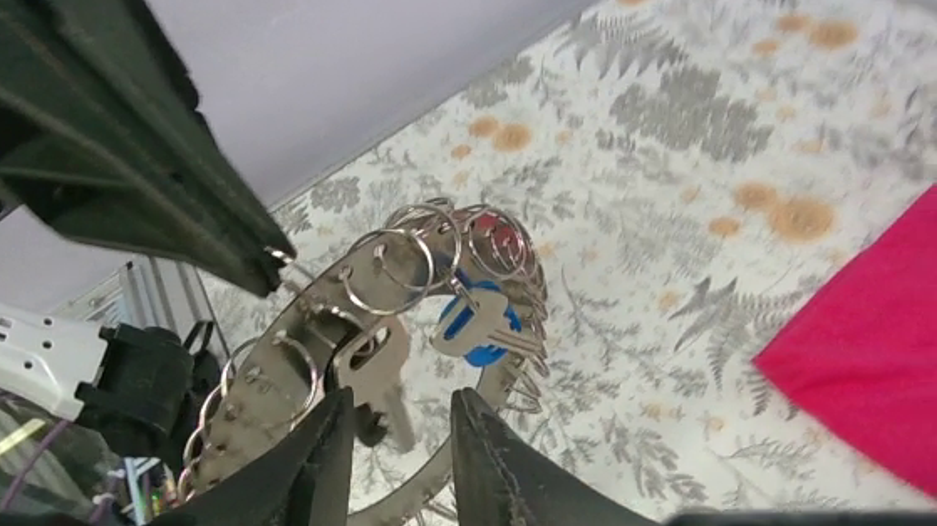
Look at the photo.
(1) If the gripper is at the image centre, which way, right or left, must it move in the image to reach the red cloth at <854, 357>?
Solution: right
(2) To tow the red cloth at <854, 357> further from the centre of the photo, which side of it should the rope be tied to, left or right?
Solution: right
